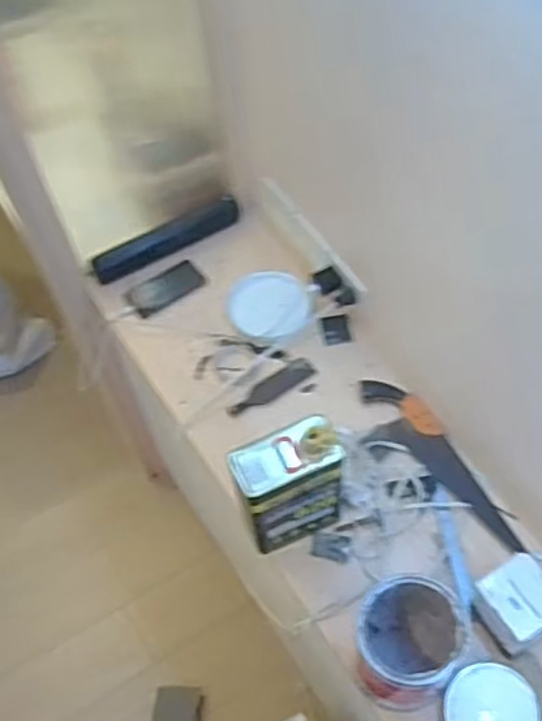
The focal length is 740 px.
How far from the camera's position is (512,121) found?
3.467 feet

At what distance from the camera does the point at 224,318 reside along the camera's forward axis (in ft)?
5.598

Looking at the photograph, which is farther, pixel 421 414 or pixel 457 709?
pixel 421 414

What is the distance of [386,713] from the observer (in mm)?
1115

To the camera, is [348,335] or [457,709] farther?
[348,335]

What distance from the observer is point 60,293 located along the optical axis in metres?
1.659

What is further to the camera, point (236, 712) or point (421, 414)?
point (236, 712)

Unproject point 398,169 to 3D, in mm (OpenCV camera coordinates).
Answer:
(218, -315, 1306)

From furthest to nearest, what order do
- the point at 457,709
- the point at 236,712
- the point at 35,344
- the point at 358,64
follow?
1. the point at 35,344
2. the point at 236,712
3. the point at 358,64
4. the point at 457,709

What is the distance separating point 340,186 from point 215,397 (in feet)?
1.508

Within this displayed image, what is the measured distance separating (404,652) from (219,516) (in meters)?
0.736

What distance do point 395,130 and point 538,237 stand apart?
316 mm

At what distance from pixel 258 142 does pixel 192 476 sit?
76.0 centimetres

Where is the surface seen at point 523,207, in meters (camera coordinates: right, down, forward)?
(0.374, -0.223, 1.114)

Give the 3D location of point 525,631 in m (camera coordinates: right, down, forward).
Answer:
(0.402, 0.427, 1.088)

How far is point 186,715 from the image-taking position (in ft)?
6.317

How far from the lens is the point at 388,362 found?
1492 millimetres

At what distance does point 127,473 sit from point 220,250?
35.16 inches

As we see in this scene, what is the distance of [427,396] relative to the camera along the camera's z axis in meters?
1.450

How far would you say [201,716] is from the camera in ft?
6.305

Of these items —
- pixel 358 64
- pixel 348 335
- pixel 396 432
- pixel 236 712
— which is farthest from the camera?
pixel 236 712

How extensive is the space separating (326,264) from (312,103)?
0.986 ft

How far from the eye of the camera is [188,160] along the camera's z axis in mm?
1657
